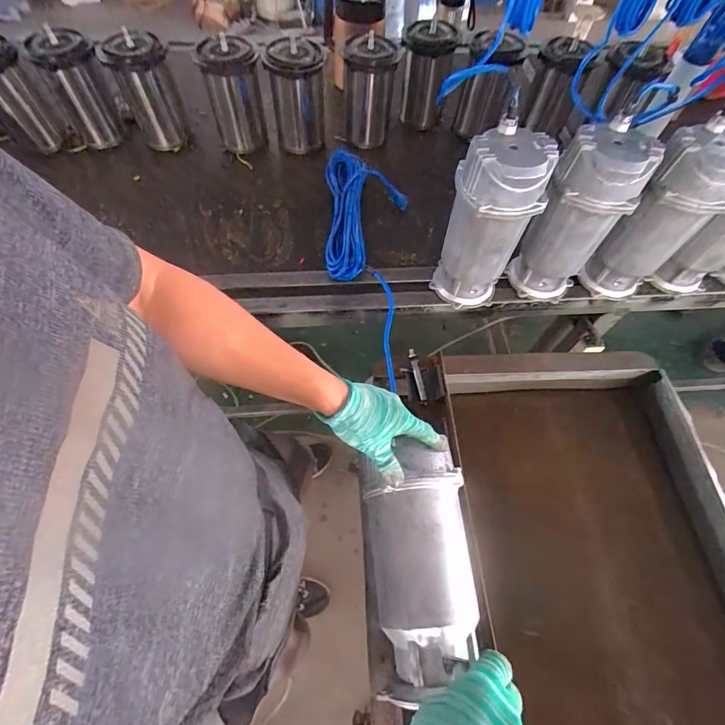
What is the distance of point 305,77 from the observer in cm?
82.8

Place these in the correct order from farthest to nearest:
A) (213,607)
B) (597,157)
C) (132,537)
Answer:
1. (597,157)
2. (213,607)
3. (132,537)

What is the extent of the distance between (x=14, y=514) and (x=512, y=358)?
2.326ft

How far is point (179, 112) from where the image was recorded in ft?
3.073

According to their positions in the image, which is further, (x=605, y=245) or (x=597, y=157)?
(x=605, y=245)

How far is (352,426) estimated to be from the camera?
45.3cm

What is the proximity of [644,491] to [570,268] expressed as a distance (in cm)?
42.3

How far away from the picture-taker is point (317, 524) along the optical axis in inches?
52.51

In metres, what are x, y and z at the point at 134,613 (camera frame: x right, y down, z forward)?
(-0.124, 0.136, 0.210)

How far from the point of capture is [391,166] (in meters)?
1.089

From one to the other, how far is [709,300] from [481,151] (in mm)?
693

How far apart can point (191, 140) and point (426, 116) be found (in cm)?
60.2

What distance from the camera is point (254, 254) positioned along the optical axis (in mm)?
841

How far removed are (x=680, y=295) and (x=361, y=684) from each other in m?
1.322

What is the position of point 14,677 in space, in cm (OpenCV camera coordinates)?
(-13.2, 12.0, 14.8)

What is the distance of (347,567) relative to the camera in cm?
127.7

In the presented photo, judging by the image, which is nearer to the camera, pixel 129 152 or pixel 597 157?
pixel 597 157

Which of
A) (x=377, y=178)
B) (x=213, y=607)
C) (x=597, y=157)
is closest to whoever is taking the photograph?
(x=213, y=607)

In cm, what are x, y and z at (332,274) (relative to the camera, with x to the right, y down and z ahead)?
(-6.0, -17.7, 77.7)

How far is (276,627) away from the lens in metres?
0.410

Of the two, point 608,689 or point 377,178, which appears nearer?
point 608,689

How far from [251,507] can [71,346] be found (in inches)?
8.29

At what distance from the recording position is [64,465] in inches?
7.24
